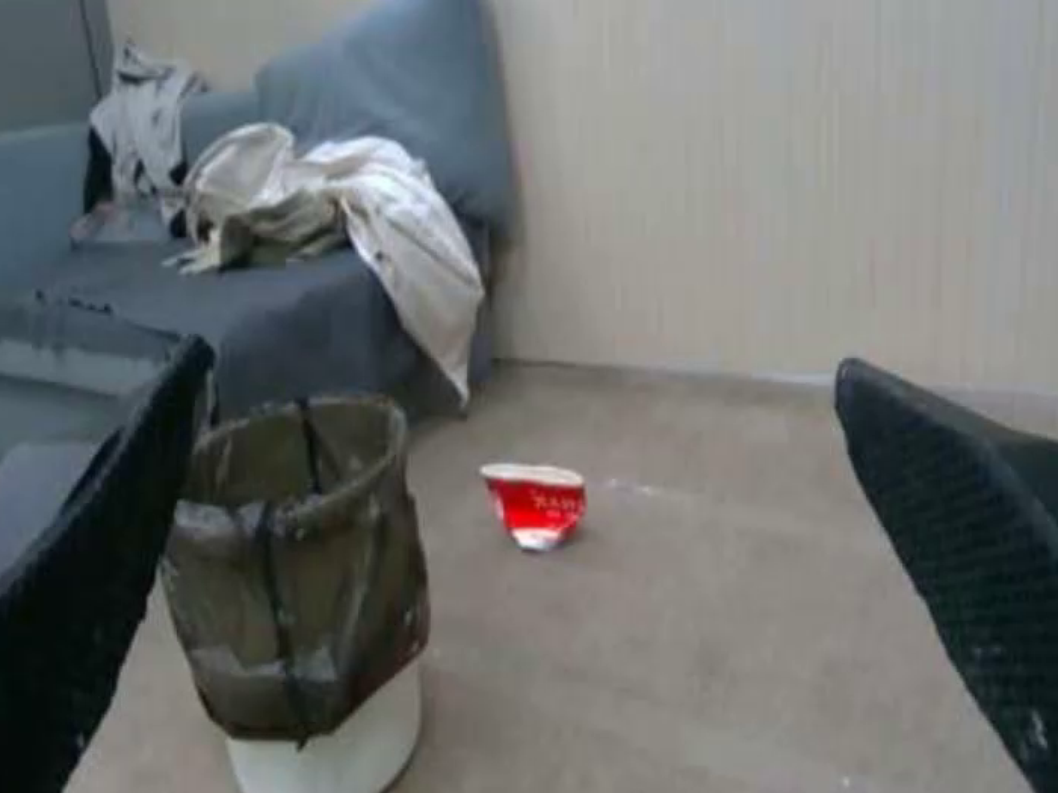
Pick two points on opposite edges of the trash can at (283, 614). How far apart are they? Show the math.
Physical size ≈ 22.4 cm
Edges: (175, 630), (426, 595)
Apparent size = √((426 − 175)² + (630 − 595)²) = 253 px
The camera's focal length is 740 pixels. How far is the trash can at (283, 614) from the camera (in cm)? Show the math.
Depth = focal length × physical size / apparent size = 740 × 22.4 / 253 = 65.5 cm
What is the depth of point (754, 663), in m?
0.777
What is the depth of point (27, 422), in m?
1.504
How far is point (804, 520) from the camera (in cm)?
99.5
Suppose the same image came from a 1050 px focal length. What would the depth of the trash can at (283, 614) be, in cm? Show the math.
Depth = focal length × physical size / apparent size = 1050 × 22.4 / 253 = 93.0 cm
